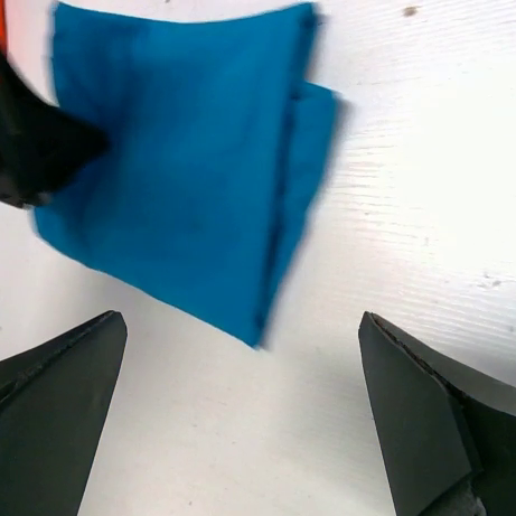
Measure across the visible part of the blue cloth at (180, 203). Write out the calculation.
Real size ≈ 20.3 cm
Endpoints: (171, 303), (199, 23)
Apparent size = sqrt((199 - 171)^2 + (303 - 23)^2) = 281 px
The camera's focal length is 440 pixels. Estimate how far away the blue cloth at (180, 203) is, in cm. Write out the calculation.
Distance = focal length * real size / apparent size = 440 * 20.3 / 281 = 31.8 cm
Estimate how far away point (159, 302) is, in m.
0.360
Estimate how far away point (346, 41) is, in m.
0.263
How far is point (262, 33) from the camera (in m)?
0.278
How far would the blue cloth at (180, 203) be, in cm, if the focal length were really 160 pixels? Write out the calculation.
Distance = focal length * real size / apparent size = 160 * 20.3 / 281 = 11.6 cm
